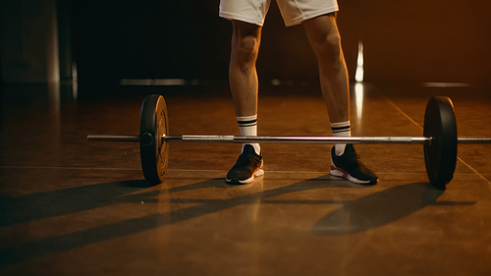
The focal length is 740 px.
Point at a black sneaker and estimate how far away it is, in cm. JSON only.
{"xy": [352, 167], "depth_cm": 327.2}
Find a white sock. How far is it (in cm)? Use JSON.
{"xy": [248, 129], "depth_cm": 343.5}
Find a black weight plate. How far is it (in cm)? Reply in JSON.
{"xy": [440, 140], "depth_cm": 301.2}
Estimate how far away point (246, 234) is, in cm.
266.6
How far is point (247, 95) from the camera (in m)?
3.404
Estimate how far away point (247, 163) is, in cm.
332.5
